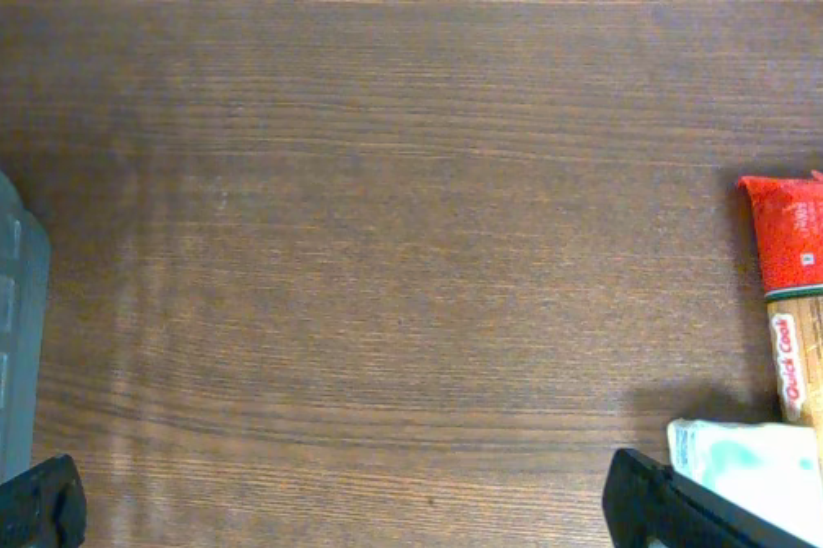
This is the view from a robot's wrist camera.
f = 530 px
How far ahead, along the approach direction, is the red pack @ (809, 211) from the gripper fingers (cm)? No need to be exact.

Approx. 18 cm.

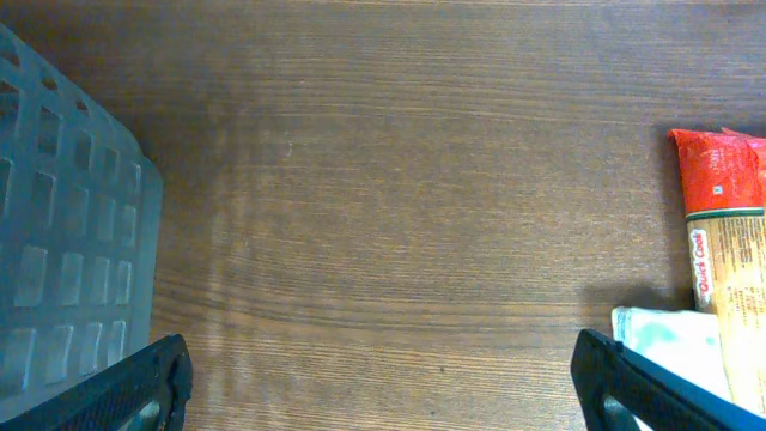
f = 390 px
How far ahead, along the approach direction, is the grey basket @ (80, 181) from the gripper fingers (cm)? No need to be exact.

Approx. 13 cm.

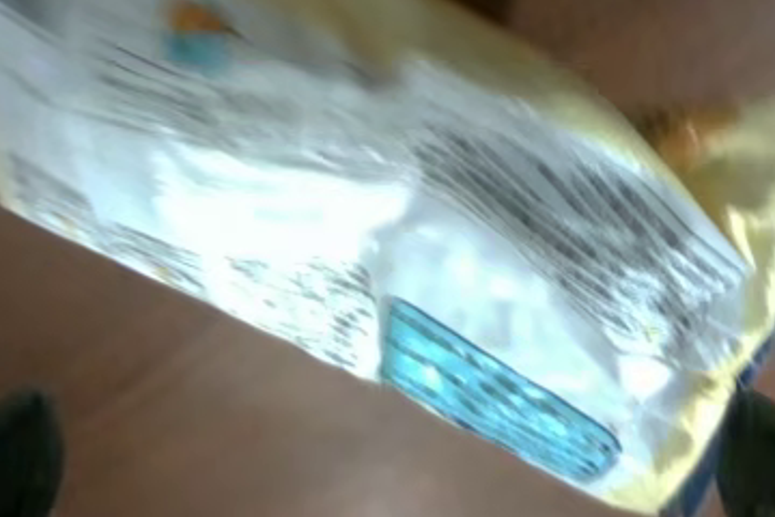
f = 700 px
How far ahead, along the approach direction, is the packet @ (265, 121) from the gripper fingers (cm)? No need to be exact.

Approx. 6 cm.

